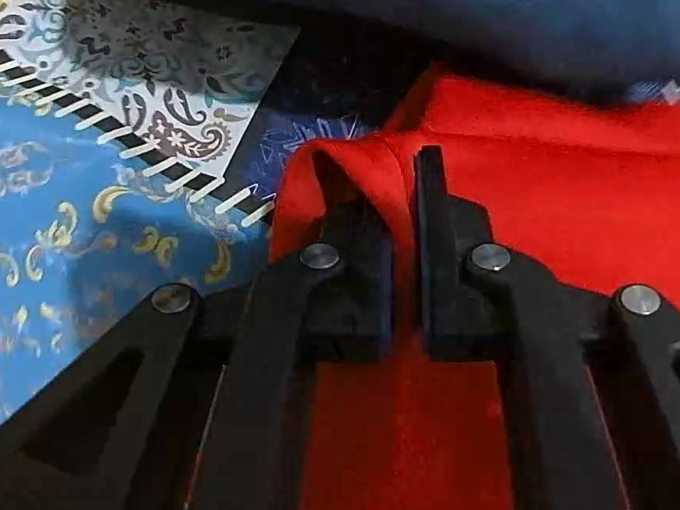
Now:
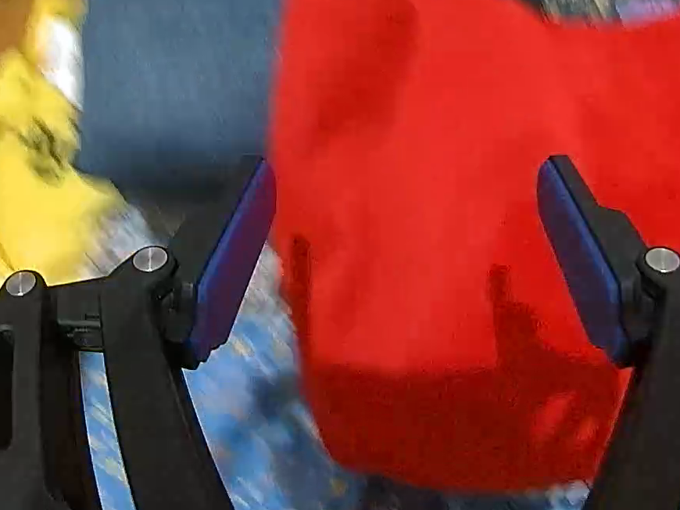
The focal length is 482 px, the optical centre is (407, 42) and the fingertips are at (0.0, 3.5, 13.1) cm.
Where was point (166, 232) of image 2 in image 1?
[91, 47]
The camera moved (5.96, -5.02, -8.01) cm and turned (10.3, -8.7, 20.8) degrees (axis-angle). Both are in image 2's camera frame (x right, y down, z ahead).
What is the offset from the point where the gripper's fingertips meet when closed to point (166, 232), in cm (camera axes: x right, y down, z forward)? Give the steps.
Match in image 1: (91, 47)
Lens distortion: too large to triangulate
Estimated depth: about 25.6 cm
Right of the camera: about -15.0 cm
Down from the camera: about 11.9 cm
Offset = (right, down, depth) - fingertips = (-15.0, 11.9, 25.6) - (0.0, 3.5, 13.1) = (-15.0, 8.4, 12.5) cm
Between the fingers? no
